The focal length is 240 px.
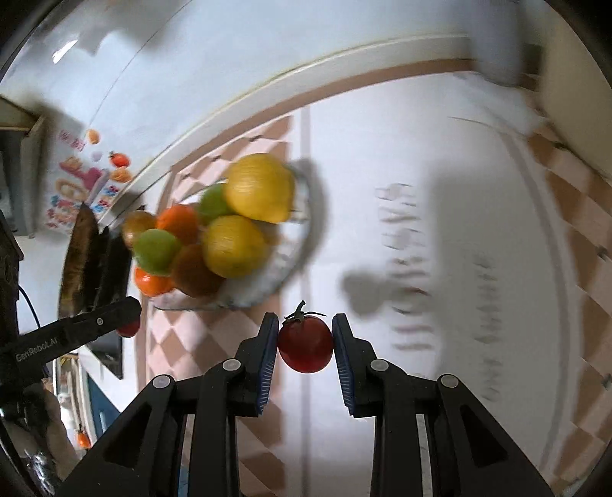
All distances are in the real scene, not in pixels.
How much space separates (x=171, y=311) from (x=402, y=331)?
0.293 meters

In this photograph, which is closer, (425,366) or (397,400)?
(397,400)

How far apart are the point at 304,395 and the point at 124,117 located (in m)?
0.519

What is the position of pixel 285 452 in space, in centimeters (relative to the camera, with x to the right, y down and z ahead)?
(-1.8, 18.0, 16.5)

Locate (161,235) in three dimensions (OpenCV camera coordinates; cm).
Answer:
(-15.4, -2.6, 22.1)

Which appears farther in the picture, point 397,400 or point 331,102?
point 331,102

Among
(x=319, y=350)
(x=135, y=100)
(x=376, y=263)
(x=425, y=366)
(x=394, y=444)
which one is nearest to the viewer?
(x=394, y=444)

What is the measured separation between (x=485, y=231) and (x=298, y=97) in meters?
0.310

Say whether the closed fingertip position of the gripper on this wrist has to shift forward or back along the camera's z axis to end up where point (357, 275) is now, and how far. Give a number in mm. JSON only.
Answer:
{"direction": "forward", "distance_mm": 58}

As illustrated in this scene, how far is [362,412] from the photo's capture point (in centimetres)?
6.0

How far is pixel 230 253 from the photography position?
0.187 meters

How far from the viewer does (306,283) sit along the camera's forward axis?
20.7cm

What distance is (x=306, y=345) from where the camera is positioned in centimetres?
10.9

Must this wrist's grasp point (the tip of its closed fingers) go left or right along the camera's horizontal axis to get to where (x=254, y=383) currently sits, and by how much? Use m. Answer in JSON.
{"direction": "left", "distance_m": 0.017}

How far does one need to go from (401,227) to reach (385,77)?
9.02 inches

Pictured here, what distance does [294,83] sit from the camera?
276mm

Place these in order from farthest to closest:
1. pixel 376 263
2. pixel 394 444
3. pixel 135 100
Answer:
pixel 135 100 > pixel 376 263 > pixel 394 444

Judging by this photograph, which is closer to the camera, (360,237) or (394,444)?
(394,444)

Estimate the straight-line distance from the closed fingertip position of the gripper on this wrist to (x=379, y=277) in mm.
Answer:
79

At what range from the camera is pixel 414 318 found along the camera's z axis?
0.156 metres

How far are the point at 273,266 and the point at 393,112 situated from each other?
0.702ft

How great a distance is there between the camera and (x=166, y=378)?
6.0 cm

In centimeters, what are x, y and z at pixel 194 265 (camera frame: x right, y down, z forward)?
(-10.5, 0.6, 20.8)

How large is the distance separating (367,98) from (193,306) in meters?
0.324

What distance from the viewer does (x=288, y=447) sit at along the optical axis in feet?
0.545

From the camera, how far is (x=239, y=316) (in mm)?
230

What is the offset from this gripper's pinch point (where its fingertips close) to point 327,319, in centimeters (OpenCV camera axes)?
(1.8, 1.3, 5.9)
